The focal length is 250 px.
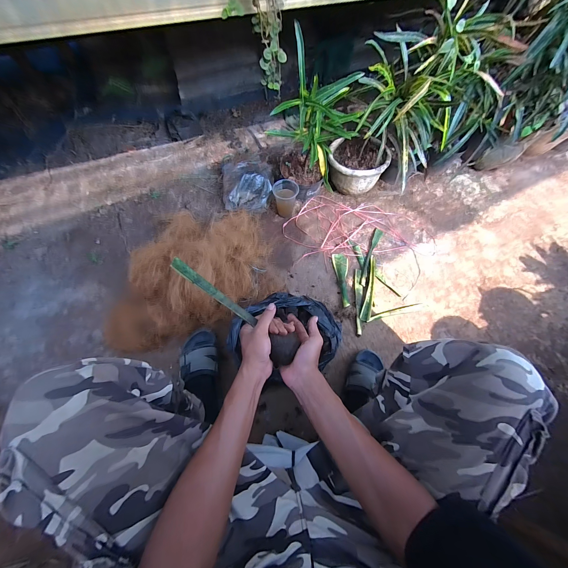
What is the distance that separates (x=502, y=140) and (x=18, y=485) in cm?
147.9

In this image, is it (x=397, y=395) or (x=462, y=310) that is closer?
(x=397, y=395)

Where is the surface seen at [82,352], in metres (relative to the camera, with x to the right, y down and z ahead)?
(-0.603, 0.203, 0.757)

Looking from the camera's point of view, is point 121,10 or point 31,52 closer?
point 121,10

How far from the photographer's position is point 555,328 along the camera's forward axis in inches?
32.20

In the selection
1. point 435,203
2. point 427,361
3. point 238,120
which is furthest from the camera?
point 238,120

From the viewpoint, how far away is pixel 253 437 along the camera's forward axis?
2.261ft

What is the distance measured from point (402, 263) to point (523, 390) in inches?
24.95

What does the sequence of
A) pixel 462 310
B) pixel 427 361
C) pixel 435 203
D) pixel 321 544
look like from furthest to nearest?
pixel 435 203
pixel 462 310
pixel 427 361
pixel 321 544

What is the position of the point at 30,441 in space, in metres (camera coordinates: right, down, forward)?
(-0.262, 0.162, 0.262)

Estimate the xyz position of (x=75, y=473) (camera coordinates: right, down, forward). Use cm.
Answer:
(-22.2, 20.1, 26.8)

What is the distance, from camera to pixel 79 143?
1057 millimetres

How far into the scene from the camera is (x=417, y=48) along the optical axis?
69.2 cm

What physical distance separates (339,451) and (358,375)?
366 millimetres

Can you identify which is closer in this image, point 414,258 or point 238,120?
point 414,258

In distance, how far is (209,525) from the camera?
0.294 meters

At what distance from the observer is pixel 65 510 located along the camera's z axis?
10.36 inches

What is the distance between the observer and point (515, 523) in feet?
1.901

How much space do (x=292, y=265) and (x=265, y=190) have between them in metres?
0.294

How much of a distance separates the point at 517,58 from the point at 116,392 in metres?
1.165

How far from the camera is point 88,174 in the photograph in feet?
3.205

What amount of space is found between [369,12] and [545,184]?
1.033 m

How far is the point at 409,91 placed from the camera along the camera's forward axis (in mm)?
706
